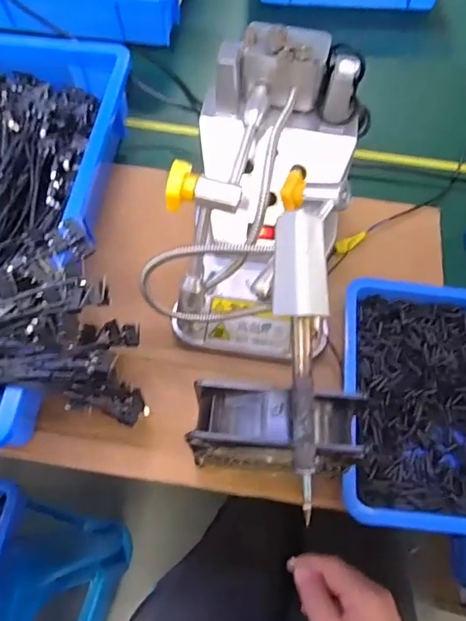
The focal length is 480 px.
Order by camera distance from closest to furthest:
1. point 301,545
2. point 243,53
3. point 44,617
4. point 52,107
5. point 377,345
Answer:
1. point 243,53
2. point 377,345
3. point 52,107
4. point 301,545
5. point 44,617

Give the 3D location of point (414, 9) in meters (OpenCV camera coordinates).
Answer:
(0.274, -0.454, 0.679)

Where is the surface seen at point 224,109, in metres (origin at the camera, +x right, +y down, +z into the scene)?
(-0.006, -0.185, 0.427)

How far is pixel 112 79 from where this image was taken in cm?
50.3

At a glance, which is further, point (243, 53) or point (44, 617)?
point (44, 617)

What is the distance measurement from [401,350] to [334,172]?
17.8cm

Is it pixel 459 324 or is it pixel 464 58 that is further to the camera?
pixel 464 58

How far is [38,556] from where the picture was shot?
746 mm

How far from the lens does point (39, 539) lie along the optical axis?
2.446 feet

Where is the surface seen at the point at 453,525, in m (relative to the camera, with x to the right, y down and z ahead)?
(0.163, 0.156, 0.351)

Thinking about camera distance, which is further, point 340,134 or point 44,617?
point 44,617

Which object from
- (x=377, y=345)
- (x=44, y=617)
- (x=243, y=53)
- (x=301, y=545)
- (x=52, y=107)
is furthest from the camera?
(x=44, y=617)

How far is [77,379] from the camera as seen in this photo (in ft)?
1.217

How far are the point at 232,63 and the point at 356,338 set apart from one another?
0.868ft

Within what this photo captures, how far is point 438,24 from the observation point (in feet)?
2.239

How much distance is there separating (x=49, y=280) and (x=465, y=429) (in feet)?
1.222

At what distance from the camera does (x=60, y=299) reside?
0.362 metres

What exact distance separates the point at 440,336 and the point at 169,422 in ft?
0.873

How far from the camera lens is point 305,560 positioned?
46.2 centimetres

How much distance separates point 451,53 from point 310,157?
1.450 ft

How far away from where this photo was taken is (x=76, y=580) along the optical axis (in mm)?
872

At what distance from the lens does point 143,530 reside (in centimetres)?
107.3

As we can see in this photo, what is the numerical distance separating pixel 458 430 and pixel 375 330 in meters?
0.113
